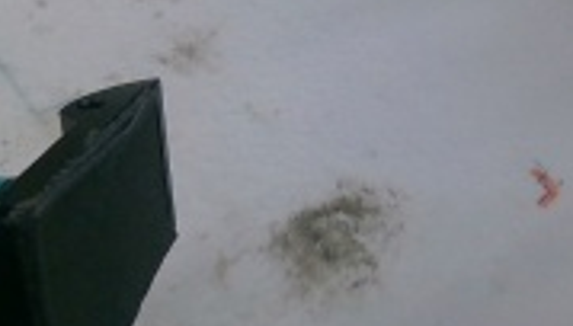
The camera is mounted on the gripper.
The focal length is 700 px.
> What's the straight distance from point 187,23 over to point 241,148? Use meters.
0.052 m
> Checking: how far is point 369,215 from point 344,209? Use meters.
0.007 m
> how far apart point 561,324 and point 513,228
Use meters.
0.025 m
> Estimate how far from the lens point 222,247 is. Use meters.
0.170 m
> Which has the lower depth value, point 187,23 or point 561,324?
point 561,324
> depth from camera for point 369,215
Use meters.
0.171 m
